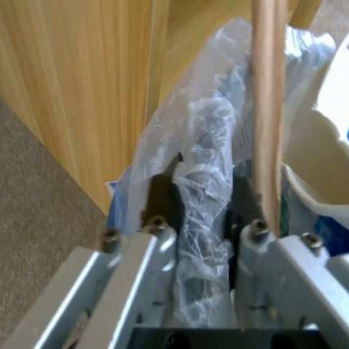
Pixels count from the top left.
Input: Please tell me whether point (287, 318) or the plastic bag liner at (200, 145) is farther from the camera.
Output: Farther: the plastic bag liner at (200, 145)
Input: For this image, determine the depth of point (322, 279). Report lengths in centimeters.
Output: 6.6 cm or so.
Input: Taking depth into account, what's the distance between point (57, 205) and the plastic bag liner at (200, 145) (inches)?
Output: Close to 14.3 in.
